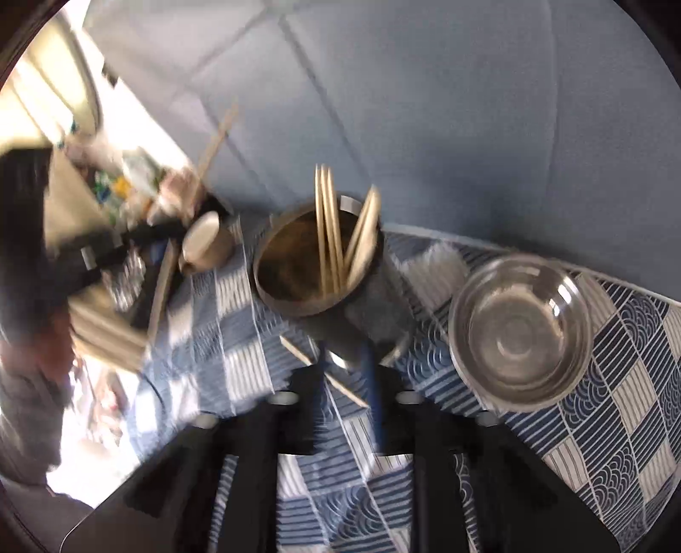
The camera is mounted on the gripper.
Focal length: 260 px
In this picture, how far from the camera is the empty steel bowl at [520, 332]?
0.238 m

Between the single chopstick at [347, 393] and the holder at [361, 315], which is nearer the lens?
The holder

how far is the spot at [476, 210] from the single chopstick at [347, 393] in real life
0.256 m

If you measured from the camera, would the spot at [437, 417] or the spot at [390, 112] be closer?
The spot at [437, 417]

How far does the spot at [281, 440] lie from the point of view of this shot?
0.064 m

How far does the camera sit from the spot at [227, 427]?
0.066 m

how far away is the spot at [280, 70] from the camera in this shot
0.191 m

